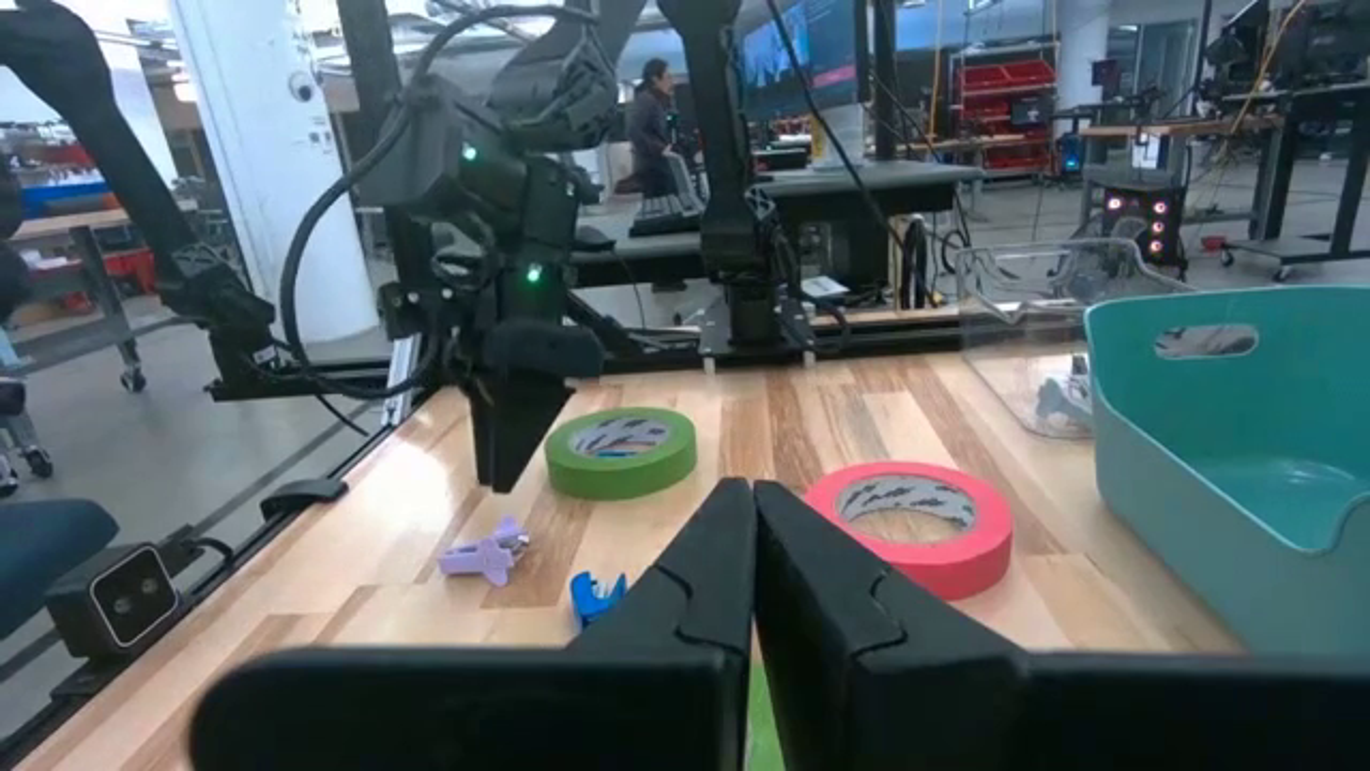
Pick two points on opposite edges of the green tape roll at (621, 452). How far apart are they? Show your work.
Real span: about 11.2 cm
Edges: (549, 467), (695, 440)
Span in pixels = sqrt((695 - 549)^2 + (467 - 440)^2) = 148 px
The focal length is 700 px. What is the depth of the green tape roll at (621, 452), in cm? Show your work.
Distance = focal length * real span / span in pixels = 700 * 11.2 / 148 = 53.0 cm
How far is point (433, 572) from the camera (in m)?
0.434
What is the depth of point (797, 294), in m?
0.784
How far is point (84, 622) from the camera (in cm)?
36.2
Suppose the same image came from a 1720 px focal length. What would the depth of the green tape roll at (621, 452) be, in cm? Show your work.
Distance = focal length * real span / span in pixels = 1720 * 11.2 / 148 = 130.2 cm
